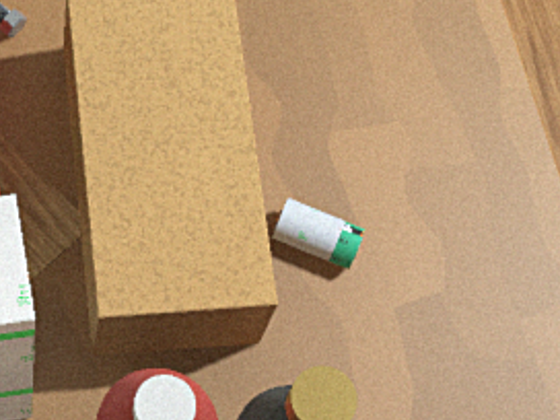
**How far would I have to move to get from the spot at <301, 227> to the battery located at <318, 233> in a straight line? Measure in cm.**
About 1.0 cm, straight-line.

**Compute the depth of the spot at <165, 11> in camera coordinates. Measure in cm.**
I'd say 100.0 cm.

**How far off is the battery located at <318, 233> from whoever took this picture? Measure in cm.**
102.3 cm, roughly.

**Give the depth of the spot at <161, 112> relative to the camera. Measure in cm.**
About 97.7 cm from the camera.

**From where this photo was taken, how far away is the spot at <120, 344>? Measure in cm.**
About 98.6 cm.

